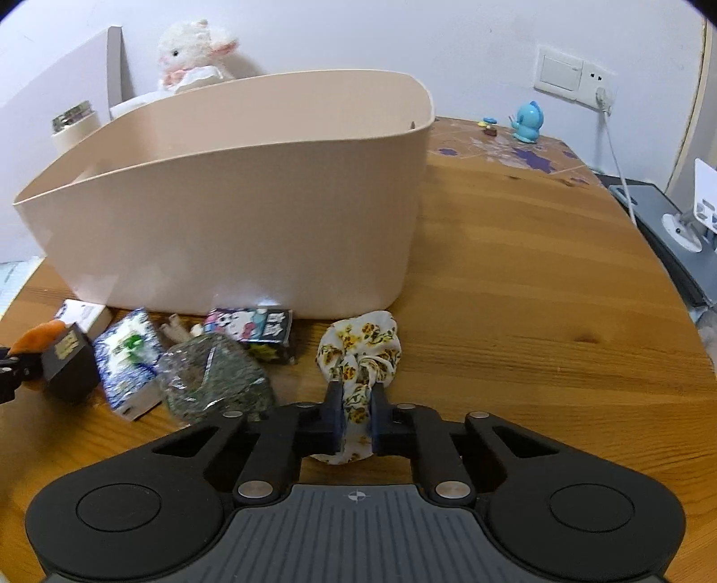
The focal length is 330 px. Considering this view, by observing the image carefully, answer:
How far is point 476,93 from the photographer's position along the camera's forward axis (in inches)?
17.86

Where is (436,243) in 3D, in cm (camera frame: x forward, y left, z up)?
(25.6, -6.3, 5.7)

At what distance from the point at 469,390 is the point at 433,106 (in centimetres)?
14.9

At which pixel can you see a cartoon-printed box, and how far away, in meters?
(251, 328), 0.174 meters

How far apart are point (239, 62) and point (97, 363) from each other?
1.847 feet

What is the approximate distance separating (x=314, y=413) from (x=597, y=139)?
2.280 feet

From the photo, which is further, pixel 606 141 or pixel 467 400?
pixel 606 141

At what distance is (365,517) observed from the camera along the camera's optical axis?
0.051 m

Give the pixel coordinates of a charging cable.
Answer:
(624, 182)

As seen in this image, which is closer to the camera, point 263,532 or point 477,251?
point 263,532

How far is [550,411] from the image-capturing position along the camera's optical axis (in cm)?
16.1

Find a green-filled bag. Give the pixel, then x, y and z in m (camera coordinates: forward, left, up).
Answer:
(215, 381), at (0.147, 0.066, -0.031)

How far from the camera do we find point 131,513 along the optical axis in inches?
1.67

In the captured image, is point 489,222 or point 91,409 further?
point 489,222

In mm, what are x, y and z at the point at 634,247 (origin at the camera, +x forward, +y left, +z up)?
(263, -299, 73)

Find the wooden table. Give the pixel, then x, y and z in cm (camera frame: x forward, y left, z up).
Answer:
(538, 314), at (20.7, -12.5, 0.1)

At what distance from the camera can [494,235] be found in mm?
264

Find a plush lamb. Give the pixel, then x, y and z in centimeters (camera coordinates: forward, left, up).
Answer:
[193, 58], at (35.8, 25.2, 39.7)

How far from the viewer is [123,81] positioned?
17.57 inches

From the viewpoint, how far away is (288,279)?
0.166m

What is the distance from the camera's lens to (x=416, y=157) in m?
0.124

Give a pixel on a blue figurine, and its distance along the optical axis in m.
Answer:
(527, 121), 0.409 m

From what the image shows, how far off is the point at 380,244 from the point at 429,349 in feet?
0.238
